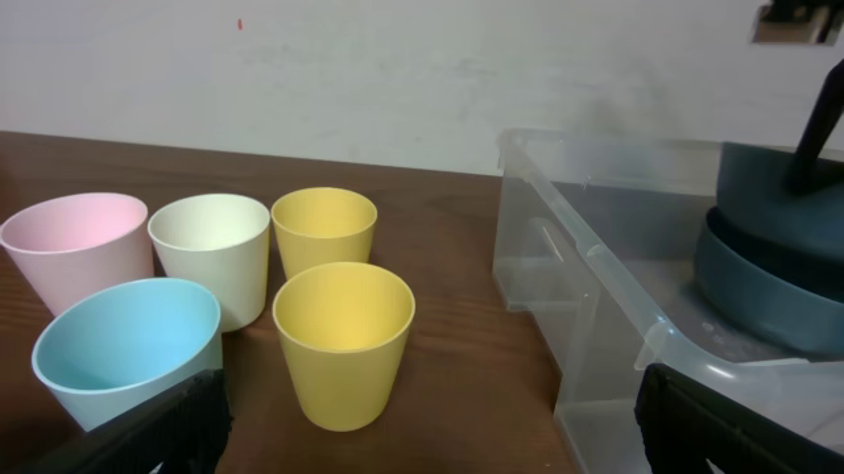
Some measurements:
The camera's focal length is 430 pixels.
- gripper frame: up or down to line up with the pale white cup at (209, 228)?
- Go down.
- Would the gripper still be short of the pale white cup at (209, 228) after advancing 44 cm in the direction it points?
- No.
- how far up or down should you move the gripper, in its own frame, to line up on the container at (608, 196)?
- Shift 7.2 cm down.
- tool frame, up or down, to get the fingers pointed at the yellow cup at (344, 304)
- Move the gripper down.
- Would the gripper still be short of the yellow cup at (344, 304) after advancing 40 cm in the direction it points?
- No.
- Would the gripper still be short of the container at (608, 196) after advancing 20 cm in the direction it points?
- Yes.
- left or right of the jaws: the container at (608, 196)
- Looks like right.
